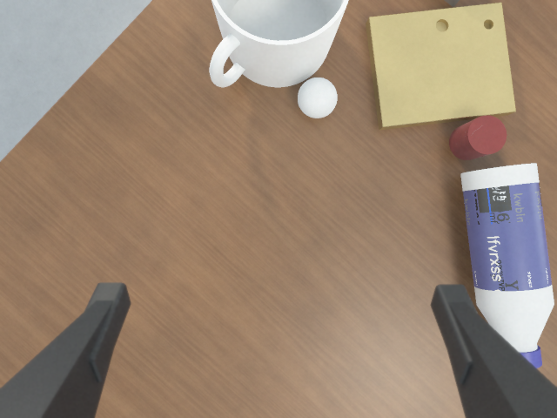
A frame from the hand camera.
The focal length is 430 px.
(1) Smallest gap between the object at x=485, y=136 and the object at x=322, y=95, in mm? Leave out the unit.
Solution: 108
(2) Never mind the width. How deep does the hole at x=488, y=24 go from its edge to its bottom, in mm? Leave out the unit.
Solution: 6
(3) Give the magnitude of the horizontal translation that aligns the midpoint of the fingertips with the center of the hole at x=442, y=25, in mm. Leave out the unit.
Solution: 240
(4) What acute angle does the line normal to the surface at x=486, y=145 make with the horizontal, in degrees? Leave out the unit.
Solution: 90
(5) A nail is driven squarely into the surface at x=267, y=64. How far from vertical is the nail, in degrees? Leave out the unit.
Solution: 89
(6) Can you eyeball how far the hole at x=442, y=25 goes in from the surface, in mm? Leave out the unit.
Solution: 5
